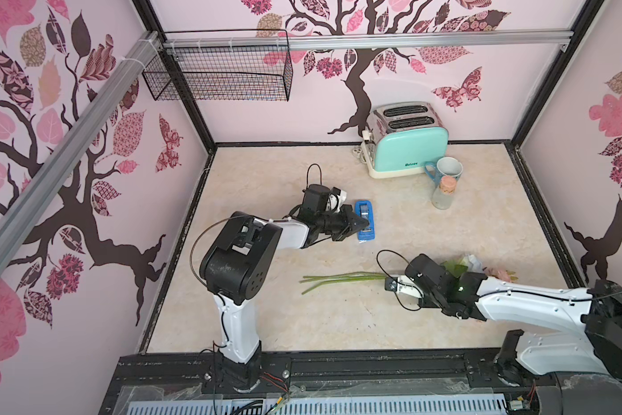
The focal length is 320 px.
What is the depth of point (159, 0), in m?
0.875
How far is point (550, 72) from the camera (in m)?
1.030
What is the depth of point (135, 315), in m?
0.844
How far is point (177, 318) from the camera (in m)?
0.845
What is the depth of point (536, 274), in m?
0.912
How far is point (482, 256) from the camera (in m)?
0.944
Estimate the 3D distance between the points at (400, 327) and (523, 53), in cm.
89.7
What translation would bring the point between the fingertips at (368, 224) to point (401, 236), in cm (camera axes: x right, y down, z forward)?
10.3, 4.4, 4.7
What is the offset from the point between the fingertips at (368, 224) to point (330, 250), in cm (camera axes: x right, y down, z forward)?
-11.2, 8.1, 1.9
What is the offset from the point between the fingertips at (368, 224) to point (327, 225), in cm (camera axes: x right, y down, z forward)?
-11.4, -1.2, -9.4
